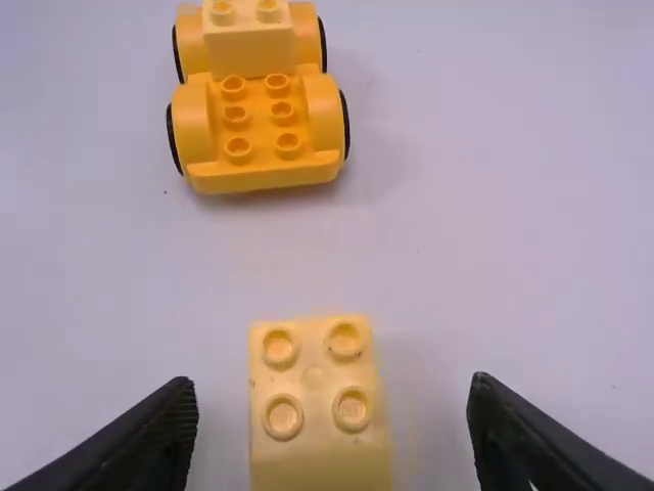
Please report the left/right offset of the pale yellow block at 250,46 from the gripper. [meters]

0.03m left

What's the approach distance from the fingertips to the pale yellow block at 250,46? [meters]

0.09m

what is distance of the loose yellow four-stud lego block at 318,410 to the camera
[meters]

0.09m

